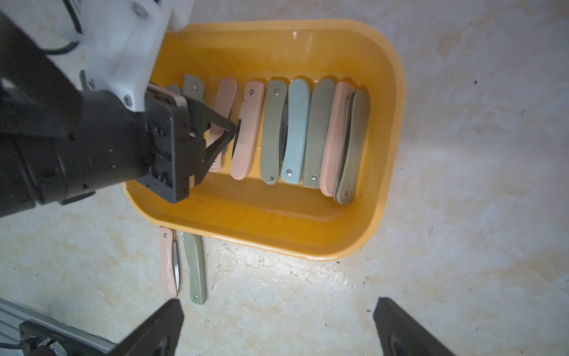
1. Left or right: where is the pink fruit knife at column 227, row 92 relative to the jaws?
left
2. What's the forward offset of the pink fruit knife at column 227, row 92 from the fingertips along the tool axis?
approx. 171 millimeters
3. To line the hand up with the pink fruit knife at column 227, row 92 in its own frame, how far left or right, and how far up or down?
left 60 millimeters, then up 75 millimeters
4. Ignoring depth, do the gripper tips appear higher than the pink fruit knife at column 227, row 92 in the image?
no
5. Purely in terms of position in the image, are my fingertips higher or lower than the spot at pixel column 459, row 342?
higher
